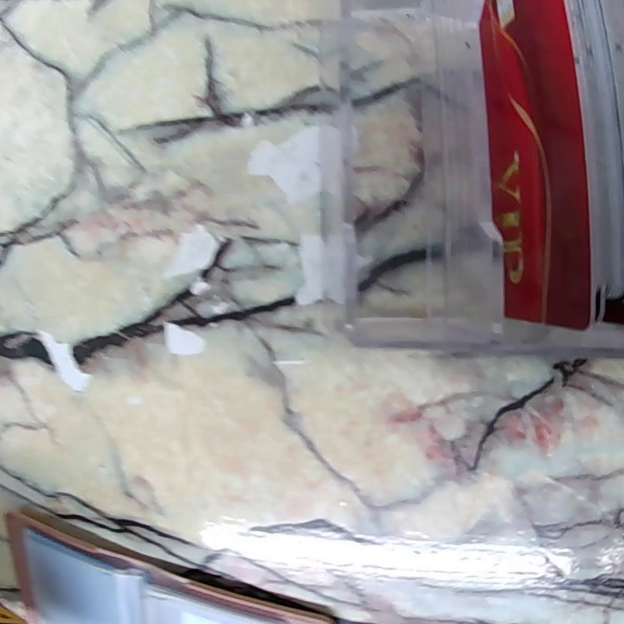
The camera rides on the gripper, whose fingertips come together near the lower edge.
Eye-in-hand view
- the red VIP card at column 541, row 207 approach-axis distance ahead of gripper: 5 centimeters.
